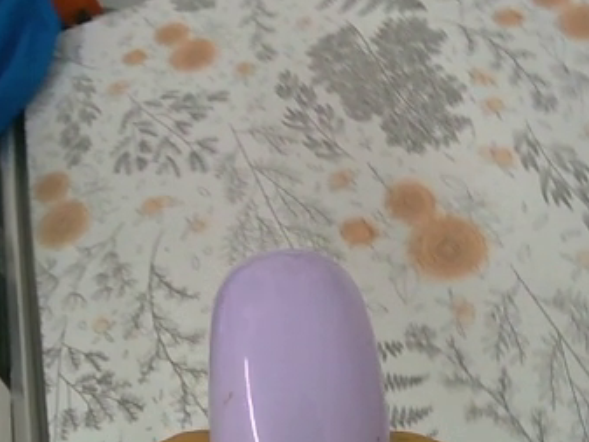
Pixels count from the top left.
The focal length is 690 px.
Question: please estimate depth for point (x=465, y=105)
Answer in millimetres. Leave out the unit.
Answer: 478

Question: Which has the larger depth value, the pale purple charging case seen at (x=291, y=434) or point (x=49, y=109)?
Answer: point (x=49, y=109)

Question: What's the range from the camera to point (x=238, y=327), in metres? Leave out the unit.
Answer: 0.079

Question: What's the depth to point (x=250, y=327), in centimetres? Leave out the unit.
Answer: 7.8

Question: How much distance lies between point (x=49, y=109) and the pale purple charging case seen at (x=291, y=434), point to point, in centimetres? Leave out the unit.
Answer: 55.3

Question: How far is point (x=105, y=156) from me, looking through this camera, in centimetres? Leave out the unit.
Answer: 52.3

